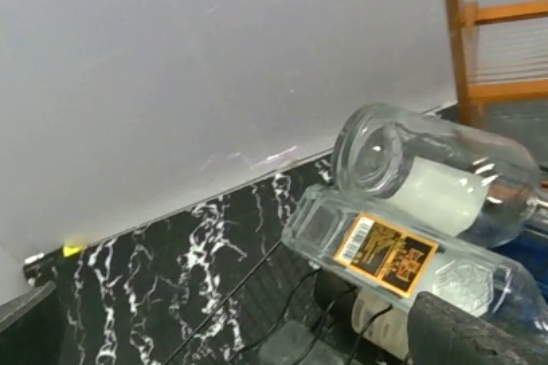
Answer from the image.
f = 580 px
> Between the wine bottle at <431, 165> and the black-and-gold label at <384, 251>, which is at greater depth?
wine bottle
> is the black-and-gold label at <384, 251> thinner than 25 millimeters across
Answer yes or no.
No
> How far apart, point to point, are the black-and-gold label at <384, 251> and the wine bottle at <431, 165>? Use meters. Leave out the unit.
0.118
